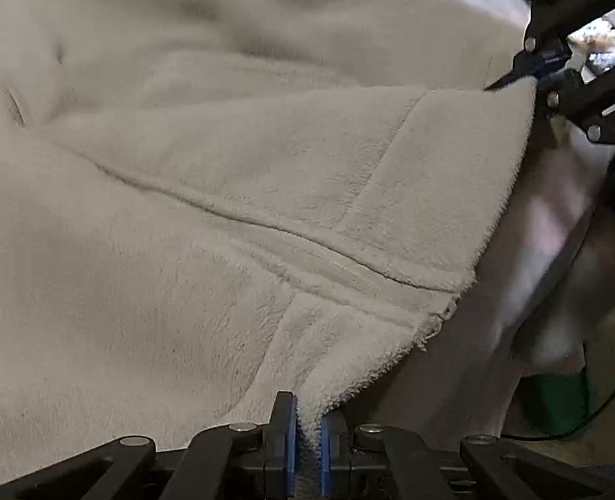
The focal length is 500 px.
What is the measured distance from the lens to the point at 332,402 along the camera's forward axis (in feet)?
0.435

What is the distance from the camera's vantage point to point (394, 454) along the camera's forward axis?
0.296 feet

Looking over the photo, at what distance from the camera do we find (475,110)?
0.592ft

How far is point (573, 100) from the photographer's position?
178 millimetres

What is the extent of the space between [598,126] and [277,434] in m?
0.163

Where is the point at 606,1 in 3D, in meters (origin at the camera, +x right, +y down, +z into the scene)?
(0.117, -0.101, 0.154)

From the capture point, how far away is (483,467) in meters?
0.081

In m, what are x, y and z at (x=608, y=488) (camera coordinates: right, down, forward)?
(0.052, 0.040, 0.067)

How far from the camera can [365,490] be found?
96 millimetres

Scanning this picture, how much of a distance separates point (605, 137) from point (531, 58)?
53mm

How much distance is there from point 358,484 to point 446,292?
7.3 centimetres

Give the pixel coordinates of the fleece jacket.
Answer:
[147, 190]

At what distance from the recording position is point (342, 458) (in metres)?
0.100

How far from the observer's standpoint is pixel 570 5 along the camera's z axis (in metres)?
0.168
